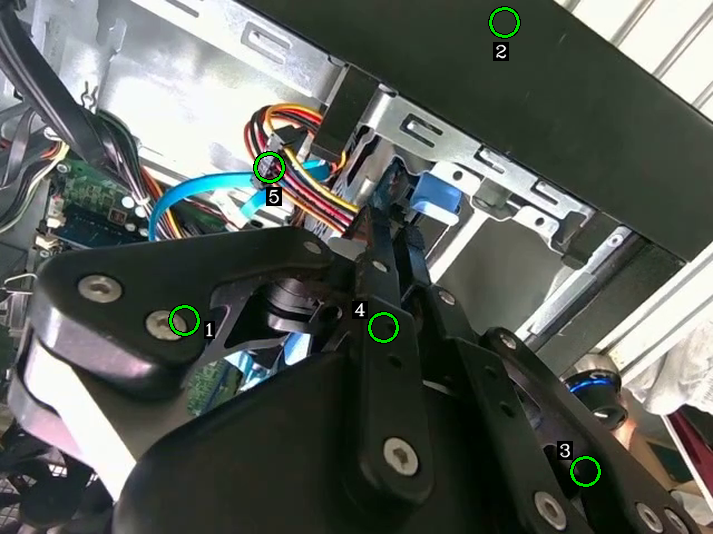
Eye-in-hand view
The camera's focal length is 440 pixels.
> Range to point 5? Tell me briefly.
Point 5 has a depth from the camera of 0.147 metres.
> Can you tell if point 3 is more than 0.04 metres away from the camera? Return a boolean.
true
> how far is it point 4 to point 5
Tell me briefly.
The estimated distance from point 5 to point 4 is 0.081 metres.
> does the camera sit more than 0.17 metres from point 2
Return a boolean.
false
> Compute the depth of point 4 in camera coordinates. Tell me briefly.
Looking through the camera, point 4 is about 0.090 metres away.
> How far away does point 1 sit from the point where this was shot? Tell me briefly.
From where the picture was taken, point 1 is about 0.072 metres away.
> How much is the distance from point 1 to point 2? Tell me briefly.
The real-world distance between point 1 and point 2 is approximately 0.098 metres.
